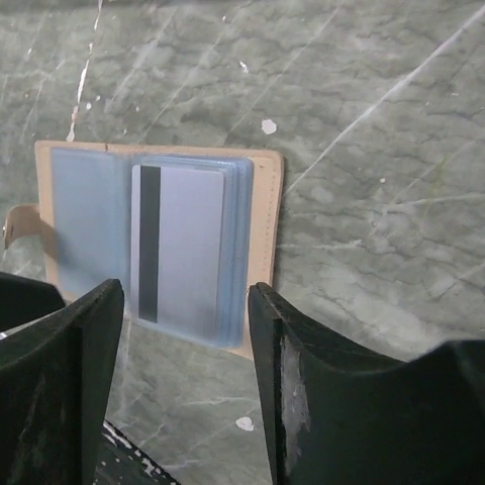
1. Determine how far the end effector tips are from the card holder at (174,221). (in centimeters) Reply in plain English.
The distance separating the card holder at (174,221) from the fingertips is 6.1 centimetres.
